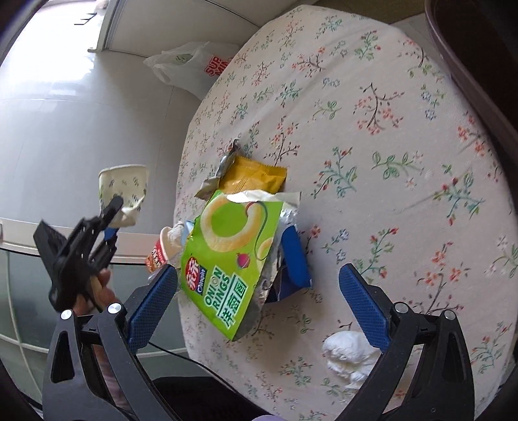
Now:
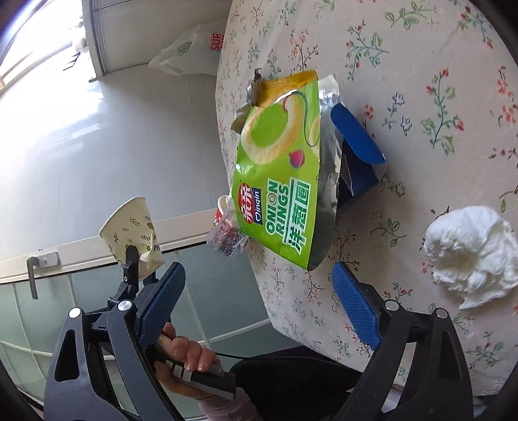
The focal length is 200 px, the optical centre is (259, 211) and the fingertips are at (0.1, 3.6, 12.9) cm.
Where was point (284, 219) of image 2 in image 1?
[221, 300]
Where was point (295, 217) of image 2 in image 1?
[230, 302]
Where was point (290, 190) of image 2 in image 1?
[230, 282]
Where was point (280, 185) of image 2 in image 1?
[224, 274]
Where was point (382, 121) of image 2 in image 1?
[323, 245]
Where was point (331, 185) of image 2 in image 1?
[263, 291]
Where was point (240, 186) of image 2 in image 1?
[190, 258]
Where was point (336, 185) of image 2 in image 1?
[268, 290]
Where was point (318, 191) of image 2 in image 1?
[253, 294]
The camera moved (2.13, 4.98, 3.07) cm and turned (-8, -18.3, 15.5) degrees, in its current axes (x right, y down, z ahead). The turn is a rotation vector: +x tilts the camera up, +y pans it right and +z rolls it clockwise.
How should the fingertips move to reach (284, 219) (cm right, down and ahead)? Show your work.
In image 1: (221, 300)
Lens distortion: too large to triangulate
Depth by eye: about 14.5 cm
Right of the camera = (x - centre x) * depth / focal length = (284 - 259) * 14.5 / 200 = 1.8 cm
Down from the camera = (y - centre y) * depth / focal length = (219 - 211) * 14.5 / 200 = 0.6 cm
From the fingertips = (right, down, depth) - fingertips = (1.8, 0.6, 14.5) - (0.1, 3.6, 12.9) = (1.7, -3.0, 1.6) cm
Would the fingertips close on that exact spot? no
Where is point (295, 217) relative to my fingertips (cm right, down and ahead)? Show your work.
In image 1: (230, 302)
Lens distortion: too large to triangulate
Depth by eye: about 13.7 cm
Right of the camera = (x - centre x) * depth / focal length = (295 - 259) * 13.7 / 200 = 2.5 cm
Down from the camera = (y - centre y) * depth / focal length = (217 - 211) * 13.7 / 200 = 0.4 cm
From the fingertips = (right, down, depth) - fingertips = (2.5, 0.4, 13.7) - (0.1, 3.6, 12.9) = (2.4, -3.2, 0.8) cm
Would the fingertips close on that exact spot? no
